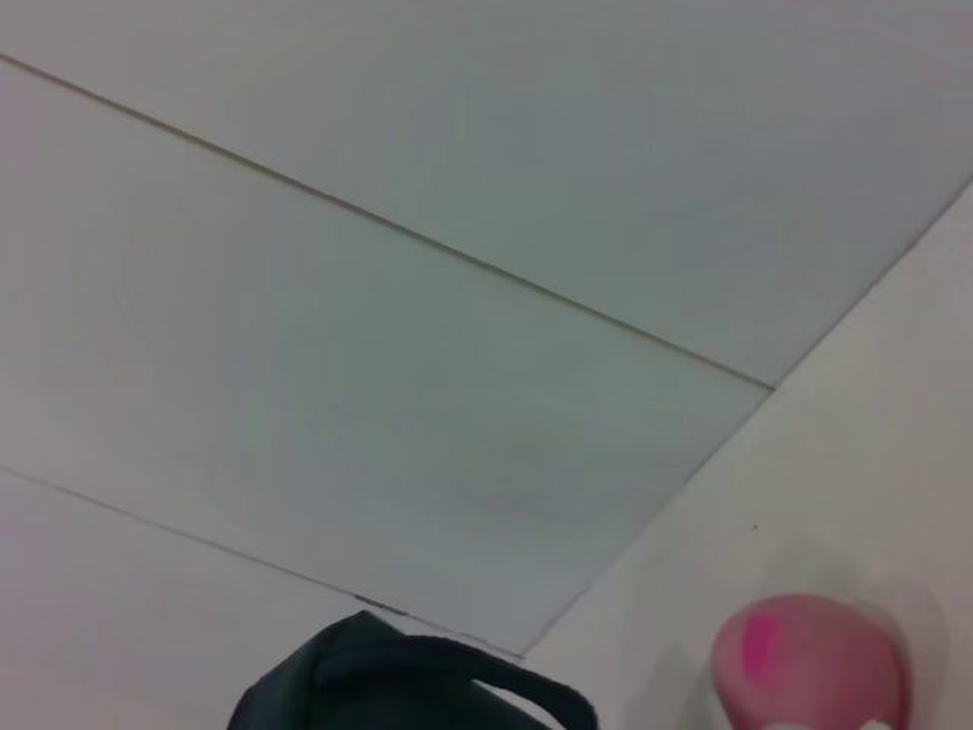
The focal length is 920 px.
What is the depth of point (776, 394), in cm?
48.8
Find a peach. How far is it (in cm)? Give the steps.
Pixel: (814, 669)
Edges: (712, 662), (905, 662)
Size in the image = 905 - 712 = 193 px
Actual size ≈ 6.0 cm
Depth = focal length · actual size / size in the image = 920 · 6.0 / 193 = 28.6 cm
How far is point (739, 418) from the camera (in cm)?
51.0
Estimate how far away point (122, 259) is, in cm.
49.1
